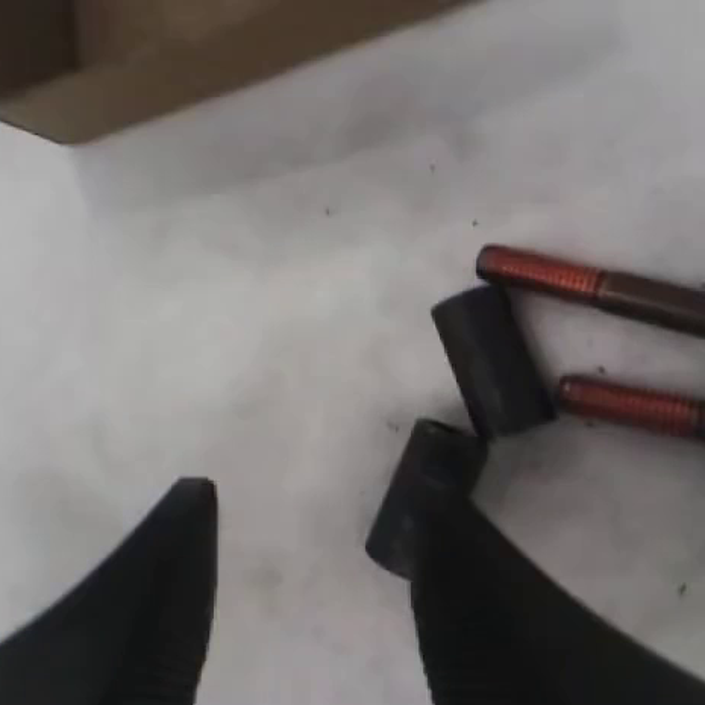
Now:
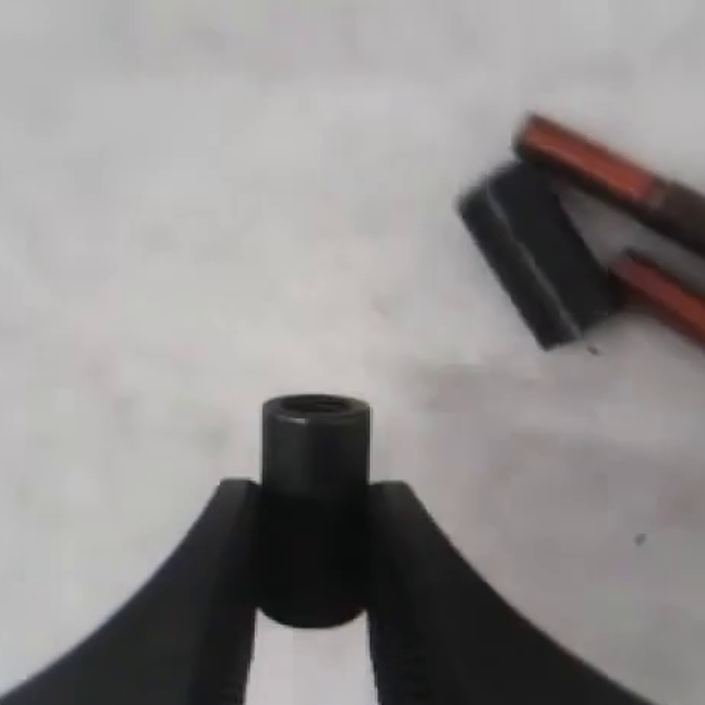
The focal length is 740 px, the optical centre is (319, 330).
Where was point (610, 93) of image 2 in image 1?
[546, 209]
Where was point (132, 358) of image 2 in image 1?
hidden
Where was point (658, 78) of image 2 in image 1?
[583, 188]
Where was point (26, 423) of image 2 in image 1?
hidden
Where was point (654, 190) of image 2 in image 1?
[600, 280]
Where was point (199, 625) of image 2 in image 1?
on the gripper
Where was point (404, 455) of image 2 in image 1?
hidden
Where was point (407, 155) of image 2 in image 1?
[394, 294]
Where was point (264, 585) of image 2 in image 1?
on the gripper
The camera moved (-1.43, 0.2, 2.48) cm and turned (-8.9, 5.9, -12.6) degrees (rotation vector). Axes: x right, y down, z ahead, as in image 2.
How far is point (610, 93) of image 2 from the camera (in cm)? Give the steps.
Match in image 1: (546, 209)
Lens distortion: small
With the camera's turn undone = (546, 209) rotated by (8.9, -5.9, 12.6) degrees = (505, 138)
Parallax in x = 505 - 610 = -105 px
Pixels from centre = 505 - 319 = 186 px
Depth = (focal length · move right - pixels from centre · move ahead) / parallax = (740 · (-1.43) - 186 · 2.48) / (-105) = (-1058.2 - 461.28) / (-105) = -1519.48 / (-105) = 14.5 cm
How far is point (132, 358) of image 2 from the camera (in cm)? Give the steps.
Match in image 1: hidden, so can't triangulate
Estimated depth ≈ 18.2 cm
